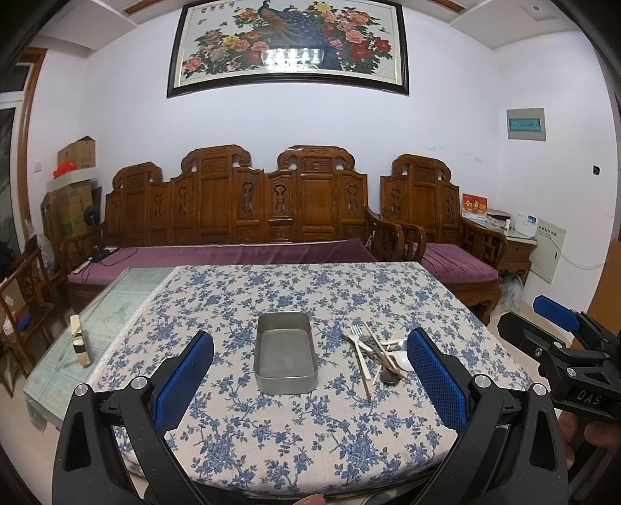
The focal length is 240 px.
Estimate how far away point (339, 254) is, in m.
1.388
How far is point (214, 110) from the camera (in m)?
1.335
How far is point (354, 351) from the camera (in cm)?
52.8
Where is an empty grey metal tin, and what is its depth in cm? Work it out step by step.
Pixel: (285, 359)
Edges: (254, 354), (315, 352)
Apparent size = sqrt((315 - 254)**2 + (354 - 352)**2) = 61 px
True size ~ 13.8 cm
Depth = focal length * true size / apparent size = 240 * 13.8 / 61 = 54.3 cm
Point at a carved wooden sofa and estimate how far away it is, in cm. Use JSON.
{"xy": [240, 209], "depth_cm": 153.4}
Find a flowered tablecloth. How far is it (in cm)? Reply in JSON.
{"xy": [271, 435], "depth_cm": 32.8}
